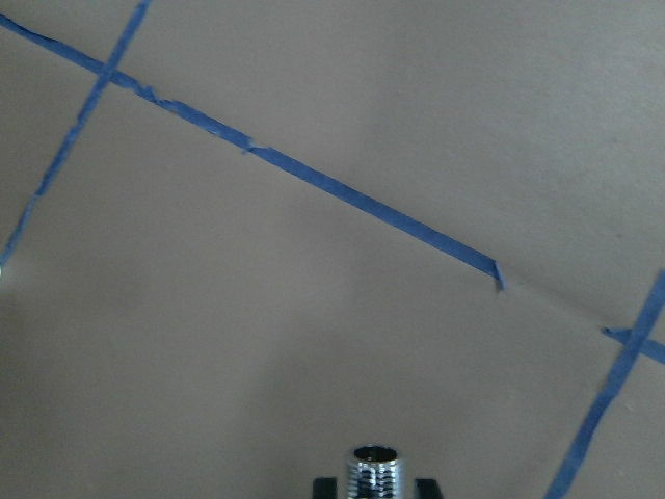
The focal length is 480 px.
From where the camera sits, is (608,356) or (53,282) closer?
(608,356)

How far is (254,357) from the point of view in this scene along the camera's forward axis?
319 mm

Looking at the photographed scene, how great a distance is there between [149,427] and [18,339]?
0.390 feet

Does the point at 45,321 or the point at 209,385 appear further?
the point at 45,321

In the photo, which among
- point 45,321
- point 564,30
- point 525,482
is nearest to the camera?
point 525,482

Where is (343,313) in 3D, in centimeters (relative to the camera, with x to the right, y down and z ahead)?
(0.6, 4.3, 31.3)

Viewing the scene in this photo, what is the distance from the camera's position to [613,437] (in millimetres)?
281

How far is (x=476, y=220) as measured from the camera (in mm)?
307

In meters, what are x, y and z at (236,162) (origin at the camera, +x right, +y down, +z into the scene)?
(-0.068, -0.060, 0.336)

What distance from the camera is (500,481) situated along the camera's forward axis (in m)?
0.288

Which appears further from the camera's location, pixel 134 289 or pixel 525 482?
pixel 134 289

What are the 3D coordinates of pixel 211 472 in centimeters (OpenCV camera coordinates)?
(-8.0, 14.7, 31.5)

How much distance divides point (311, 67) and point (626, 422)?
0.301m

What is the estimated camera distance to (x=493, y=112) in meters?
0.312

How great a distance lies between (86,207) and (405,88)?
24.2cm

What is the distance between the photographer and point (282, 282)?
322mm

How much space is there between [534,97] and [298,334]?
217 mm

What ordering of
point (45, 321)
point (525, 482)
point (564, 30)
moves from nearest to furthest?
point (525, 482) < point (564, 30) < point (45, 321)

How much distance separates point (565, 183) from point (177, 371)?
0.924 ft

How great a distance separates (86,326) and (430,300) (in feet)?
0.785

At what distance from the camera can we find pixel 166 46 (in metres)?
0.353

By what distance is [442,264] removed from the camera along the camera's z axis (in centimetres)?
30.7

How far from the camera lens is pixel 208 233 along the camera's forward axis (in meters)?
0.333
